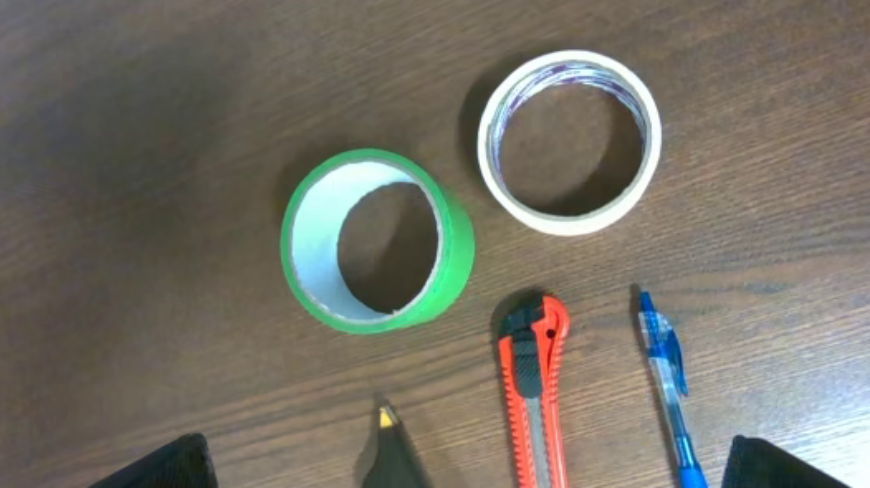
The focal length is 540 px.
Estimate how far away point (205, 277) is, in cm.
33.5
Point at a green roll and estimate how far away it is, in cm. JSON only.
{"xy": [364, 169], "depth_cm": 27.5}
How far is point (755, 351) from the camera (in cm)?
26.7
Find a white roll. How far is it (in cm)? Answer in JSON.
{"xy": [563, 68], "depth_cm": 27.6}
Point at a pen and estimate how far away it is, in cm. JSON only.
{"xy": [662, 339], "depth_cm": 27.0}
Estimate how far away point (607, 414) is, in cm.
28.0
